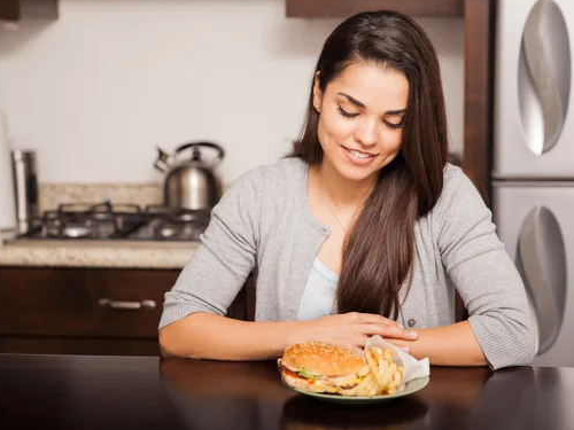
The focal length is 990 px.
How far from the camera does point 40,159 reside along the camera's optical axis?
346 cm

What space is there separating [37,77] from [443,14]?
143 centimetres

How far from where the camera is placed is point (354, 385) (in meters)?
1.45

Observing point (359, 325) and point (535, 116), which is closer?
point (359, 325)

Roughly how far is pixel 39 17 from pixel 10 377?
197cm

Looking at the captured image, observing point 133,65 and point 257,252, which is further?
point 133,65

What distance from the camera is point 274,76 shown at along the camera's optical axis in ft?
10.9

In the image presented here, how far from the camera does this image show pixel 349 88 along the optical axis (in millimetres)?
1779

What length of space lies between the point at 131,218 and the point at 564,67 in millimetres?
1397

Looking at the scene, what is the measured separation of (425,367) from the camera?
1.58 m

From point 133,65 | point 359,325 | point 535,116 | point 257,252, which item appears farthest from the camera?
point 133,65

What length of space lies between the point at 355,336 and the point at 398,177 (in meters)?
0.41

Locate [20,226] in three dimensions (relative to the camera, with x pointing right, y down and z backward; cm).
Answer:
(-87, 4, -322)

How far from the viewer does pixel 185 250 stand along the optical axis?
278 centimetres

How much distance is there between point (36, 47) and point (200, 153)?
0.71 metres

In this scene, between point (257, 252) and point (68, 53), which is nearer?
point (257, 252)

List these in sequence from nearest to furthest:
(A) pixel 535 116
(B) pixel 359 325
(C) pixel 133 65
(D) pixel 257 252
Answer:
1. (B) pixel 359 325
2. (D) pixel 257 252
3. (A) pixel 535 116
4. (C) pixel 133 65

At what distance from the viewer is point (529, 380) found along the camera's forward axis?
159cm

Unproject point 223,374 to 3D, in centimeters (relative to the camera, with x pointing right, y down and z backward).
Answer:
(-10, 26, -162)

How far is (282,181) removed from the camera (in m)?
2.03

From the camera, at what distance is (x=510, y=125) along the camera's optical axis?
8.93 ft

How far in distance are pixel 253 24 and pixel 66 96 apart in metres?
0.70

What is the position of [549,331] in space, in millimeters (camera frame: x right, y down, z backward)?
(735, 328, -2780)
